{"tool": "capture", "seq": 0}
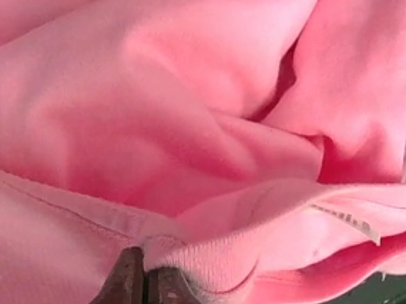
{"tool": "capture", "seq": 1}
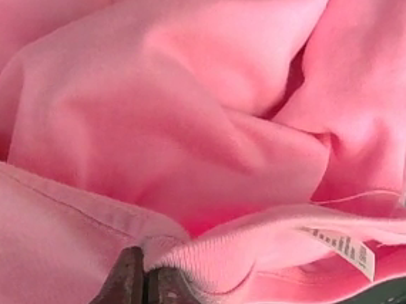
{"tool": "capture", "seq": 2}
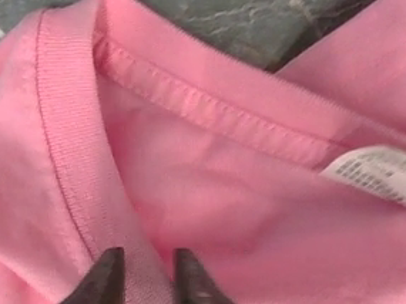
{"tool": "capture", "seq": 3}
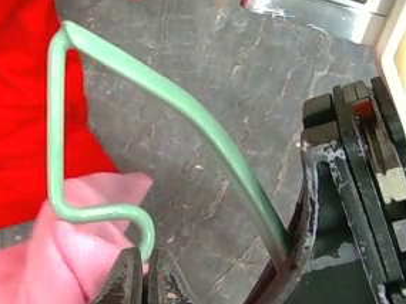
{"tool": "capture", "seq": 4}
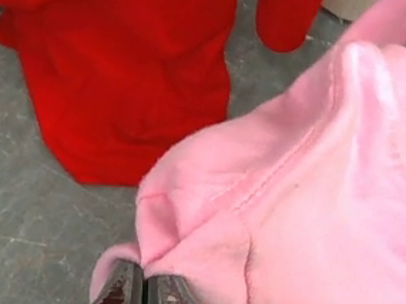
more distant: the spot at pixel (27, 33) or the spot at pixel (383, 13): The spot at pixel (27, 33)
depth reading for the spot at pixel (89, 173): 57.6 cm
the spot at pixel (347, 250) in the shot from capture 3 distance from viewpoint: 17.3 cm
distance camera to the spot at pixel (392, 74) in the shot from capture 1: 22.7 cm
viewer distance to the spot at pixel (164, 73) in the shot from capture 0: 18.9 cm
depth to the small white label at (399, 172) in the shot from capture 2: 16.0 cm
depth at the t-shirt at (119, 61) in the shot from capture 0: 18.0 cm
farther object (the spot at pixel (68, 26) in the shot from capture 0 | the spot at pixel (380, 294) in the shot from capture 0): The spot at pixel (380, 294) in the shot from capture 0
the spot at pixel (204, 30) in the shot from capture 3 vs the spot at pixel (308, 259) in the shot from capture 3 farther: The spot at pixel (204, 30) in the shot from capture 3
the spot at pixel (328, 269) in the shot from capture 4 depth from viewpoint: 17.5 cm
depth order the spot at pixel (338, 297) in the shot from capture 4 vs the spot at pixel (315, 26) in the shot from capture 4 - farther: The spot at pixel (315, 26) in the shot from capture 4
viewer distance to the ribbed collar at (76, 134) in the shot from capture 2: 14.7 cm
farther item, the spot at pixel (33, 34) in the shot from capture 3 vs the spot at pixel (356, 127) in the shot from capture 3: The spot at pixel (33, 34) in the shot from capture 3
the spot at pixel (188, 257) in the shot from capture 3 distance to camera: 40.2 cm
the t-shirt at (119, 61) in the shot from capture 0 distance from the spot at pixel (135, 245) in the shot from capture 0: 6.4 cm
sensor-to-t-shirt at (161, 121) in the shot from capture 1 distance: 19.8 cm
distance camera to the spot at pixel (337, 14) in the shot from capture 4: 67.6 cm
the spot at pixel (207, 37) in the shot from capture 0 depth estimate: 19.8 cm
